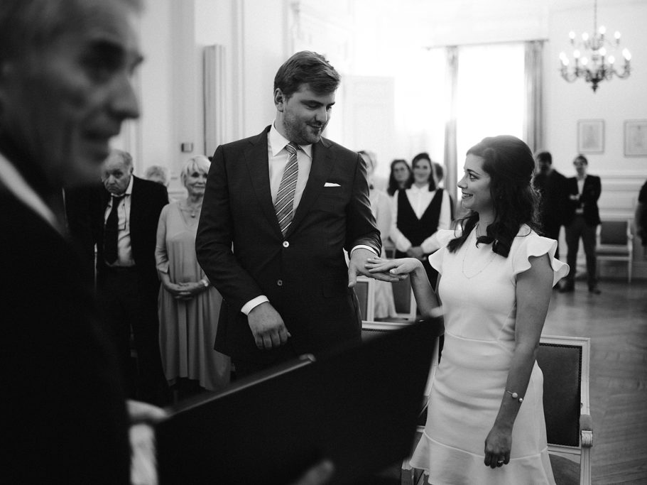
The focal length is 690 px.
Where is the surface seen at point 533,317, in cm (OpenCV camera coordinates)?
(58, 21, 191)

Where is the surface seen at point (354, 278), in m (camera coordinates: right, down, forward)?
(0.09, 0.10, 1.99)

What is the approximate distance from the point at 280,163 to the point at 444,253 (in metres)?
0.60

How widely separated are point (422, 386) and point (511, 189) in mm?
1420

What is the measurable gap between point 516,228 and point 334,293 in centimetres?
59

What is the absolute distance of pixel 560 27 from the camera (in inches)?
446

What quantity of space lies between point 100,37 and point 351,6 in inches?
424

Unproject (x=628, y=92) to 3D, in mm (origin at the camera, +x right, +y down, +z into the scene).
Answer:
(4883, -2397, 11052)

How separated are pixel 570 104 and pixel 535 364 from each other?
33.3 feet

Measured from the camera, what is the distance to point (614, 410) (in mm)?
4384

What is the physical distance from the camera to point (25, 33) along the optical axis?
511 mm

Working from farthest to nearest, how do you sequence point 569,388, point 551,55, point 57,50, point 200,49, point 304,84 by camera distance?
point 551,55 → point 200,49 → point 569,388 → point 304,84 → point 57,50

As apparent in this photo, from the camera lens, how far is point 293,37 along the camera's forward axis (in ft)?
28.0

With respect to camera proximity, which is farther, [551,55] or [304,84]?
[551,55]

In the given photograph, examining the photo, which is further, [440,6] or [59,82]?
[440,6]

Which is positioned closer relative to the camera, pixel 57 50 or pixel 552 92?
pixel 57 50

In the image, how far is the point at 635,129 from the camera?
11014 millimetres

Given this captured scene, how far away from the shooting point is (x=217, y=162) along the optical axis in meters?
2.21

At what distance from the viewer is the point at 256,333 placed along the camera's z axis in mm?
1997

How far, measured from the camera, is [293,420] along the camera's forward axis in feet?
2.22

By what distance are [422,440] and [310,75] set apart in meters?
1.16

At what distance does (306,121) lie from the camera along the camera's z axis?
2099mm

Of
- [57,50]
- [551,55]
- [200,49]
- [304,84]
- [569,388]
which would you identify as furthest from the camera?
[551,55]
